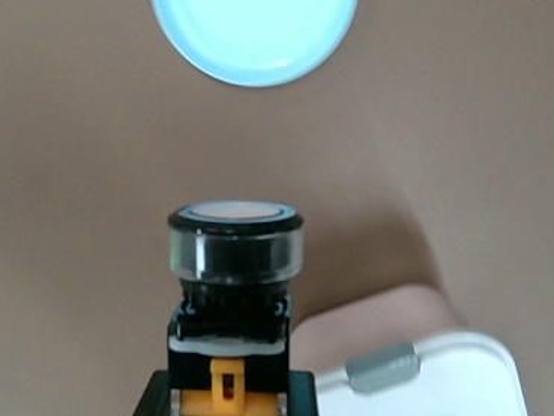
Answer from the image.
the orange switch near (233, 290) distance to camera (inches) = 5.5
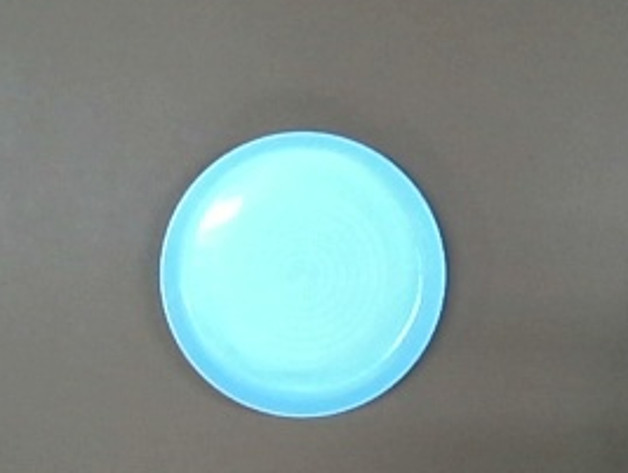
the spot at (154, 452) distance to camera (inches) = 24.0
